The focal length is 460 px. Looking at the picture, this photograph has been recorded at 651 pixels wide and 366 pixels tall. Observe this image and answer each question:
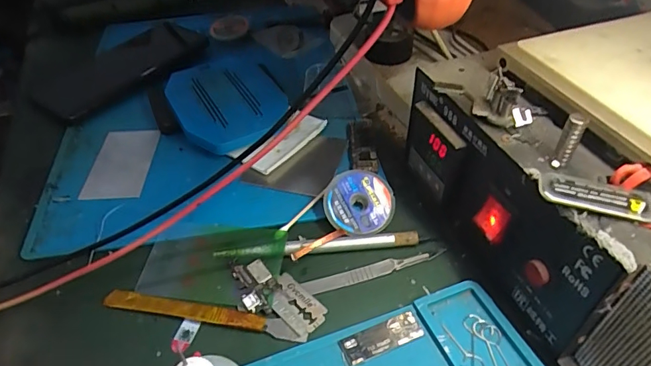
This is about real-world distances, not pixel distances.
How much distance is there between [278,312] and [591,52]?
8.74 inches

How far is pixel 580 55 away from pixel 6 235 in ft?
1.237

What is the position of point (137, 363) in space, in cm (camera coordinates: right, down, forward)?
(-9.9, 9.5, 23.8)

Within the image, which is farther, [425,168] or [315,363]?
[425,168]

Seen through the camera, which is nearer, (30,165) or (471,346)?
(471,346)

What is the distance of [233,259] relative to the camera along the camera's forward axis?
28.4 cm

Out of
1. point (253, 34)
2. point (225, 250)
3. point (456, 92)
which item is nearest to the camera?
point (456, 92)

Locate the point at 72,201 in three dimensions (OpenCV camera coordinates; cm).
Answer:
(-18.3, 1.3, 32.8)

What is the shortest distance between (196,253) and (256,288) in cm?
5.1

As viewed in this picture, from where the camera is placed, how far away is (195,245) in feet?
0.969

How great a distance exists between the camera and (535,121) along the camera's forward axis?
0.240 metres

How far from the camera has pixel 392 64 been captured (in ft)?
1.381

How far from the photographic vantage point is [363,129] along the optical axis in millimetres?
373

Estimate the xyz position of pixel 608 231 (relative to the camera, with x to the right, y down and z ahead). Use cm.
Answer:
(11.3, 1.9, 18.8)

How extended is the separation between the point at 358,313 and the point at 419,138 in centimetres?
11.6

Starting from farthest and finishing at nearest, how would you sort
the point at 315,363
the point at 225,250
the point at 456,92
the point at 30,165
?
the point at 30,165 → the point at 225,250 → the point at 456,92 → the point at 315,363

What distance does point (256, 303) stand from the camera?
26.2 centimetres

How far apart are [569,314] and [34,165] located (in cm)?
37.8

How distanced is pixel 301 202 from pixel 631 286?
193mm

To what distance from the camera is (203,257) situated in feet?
0.941

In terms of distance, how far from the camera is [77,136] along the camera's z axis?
1.268ft

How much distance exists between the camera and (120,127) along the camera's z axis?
0.380m

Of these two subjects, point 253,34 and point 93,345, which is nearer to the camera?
point 93,345
